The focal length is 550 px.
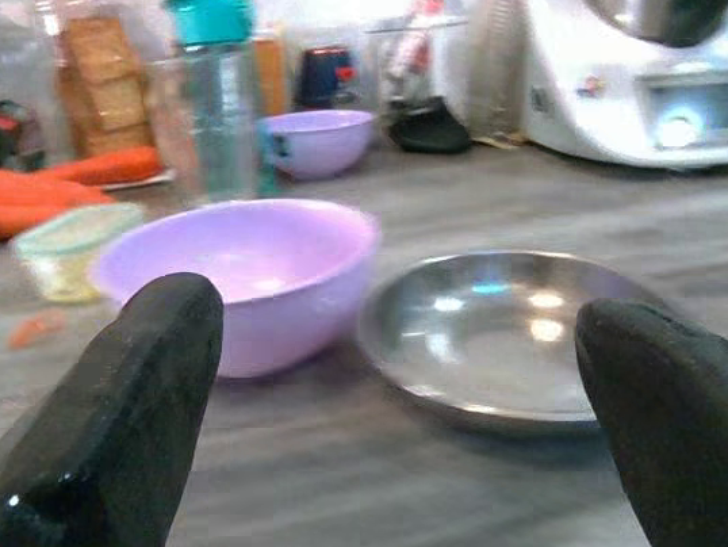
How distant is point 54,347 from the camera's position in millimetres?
334

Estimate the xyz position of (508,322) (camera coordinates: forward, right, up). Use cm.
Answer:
(30.7, 8.0, -2.7)

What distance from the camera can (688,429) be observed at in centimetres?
7.2

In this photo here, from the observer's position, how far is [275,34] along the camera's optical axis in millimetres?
700

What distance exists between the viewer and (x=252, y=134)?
477mm

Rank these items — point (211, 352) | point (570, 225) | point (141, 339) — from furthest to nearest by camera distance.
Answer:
point (570, 225) > point (211, 352) > point (141, 339)

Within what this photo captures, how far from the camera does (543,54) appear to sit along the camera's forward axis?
1.918ft

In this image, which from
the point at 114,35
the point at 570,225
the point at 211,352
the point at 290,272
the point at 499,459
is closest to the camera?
the point at 211,352

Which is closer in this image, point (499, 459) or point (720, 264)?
point (499, 459)

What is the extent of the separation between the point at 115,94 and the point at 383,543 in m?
0.651

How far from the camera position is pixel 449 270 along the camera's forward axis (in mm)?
325

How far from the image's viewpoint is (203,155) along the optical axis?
0.460m

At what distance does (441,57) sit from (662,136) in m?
0.299

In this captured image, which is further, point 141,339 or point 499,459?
point 499,459

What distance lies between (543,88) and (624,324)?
0.577 meters

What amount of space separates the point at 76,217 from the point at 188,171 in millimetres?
94

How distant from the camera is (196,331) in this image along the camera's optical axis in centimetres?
8.7

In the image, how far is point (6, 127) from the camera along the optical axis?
62.2 cm

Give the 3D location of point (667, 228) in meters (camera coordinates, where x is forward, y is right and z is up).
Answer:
(0.442, 0.244, 0.036)

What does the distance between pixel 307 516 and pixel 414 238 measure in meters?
0.282

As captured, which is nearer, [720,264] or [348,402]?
[348,402]

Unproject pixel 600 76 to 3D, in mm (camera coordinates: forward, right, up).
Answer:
(569, 244, 204)

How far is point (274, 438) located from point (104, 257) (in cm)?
13.0
